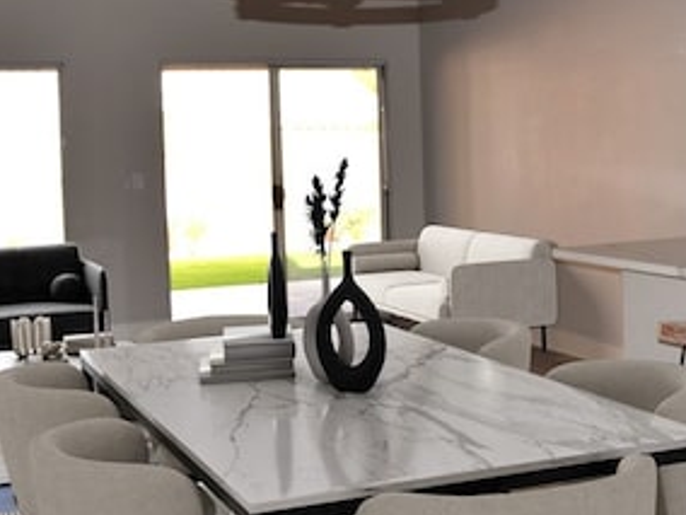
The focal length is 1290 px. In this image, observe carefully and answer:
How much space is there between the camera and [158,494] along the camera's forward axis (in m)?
2.67

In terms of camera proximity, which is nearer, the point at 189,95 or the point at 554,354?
the point at 554,354

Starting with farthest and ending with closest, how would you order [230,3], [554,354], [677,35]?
[230,3]
[554,354]
[677,35]

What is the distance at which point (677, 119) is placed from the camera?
7.11 m

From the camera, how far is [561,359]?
821cm

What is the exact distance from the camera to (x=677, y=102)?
23.3ft

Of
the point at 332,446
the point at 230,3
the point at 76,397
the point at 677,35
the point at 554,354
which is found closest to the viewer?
the point at 332,446

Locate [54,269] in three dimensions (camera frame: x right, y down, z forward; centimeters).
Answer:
(-192, 8, 884)

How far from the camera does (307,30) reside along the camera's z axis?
10.2 m

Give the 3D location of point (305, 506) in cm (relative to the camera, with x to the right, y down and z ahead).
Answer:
(-7, 47, 247)

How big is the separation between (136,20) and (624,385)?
6961mm

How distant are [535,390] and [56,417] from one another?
1.25 meters

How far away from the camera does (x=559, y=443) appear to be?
9.09 feet

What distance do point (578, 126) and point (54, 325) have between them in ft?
11.5

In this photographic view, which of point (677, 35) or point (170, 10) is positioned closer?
point (677, 35)

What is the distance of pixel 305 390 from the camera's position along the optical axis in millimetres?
3481

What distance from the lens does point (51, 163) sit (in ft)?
31.6

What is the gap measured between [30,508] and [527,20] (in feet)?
20.0

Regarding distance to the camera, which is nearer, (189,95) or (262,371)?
(262,371)

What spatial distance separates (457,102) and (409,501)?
7.85 meters

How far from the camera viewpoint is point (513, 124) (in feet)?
29.7

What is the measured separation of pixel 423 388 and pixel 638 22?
15.1ft

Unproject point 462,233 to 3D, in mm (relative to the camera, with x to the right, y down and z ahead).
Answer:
(828, -167, 8900)
